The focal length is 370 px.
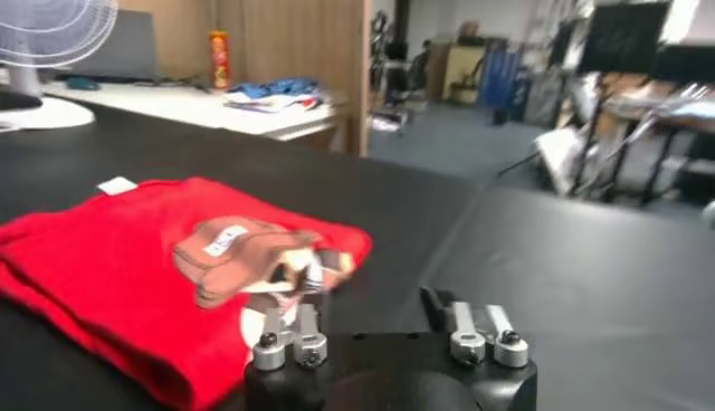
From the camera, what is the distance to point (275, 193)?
0.444 m

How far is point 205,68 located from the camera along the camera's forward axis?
1.691m

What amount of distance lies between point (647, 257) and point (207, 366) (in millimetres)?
364

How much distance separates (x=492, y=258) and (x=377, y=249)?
102 millimetres

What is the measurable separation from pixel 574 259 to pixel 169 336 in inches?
12.57

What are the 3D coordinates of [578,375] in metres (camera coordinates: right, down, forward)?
(0.129, 0.097, 0.214)

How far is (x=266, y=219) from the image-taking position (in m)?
0.324

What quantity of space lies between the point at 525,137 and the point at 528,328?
151.59 inches

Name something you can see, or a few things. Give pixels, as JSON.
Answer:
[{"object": "shirt", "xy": [111, 256]}]

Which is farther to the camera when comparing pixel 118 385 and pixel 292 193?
pixel 292 193

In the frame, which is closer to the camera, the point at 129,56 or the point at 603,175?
the point at 129,56

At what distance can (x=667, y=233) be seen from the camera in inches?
14.20

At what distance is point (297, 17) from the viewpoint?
1449 millimetres

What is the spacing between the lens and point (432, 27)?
5.425m

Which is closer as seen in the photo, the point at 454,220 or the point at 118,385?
the point at 118,385

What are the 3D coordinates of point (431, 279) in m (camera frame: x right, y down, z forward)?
(0.058, 0.055, 0.296)

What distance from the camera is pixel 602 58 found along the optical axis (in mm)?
1793

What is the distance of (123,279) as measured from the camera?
10.08 inches
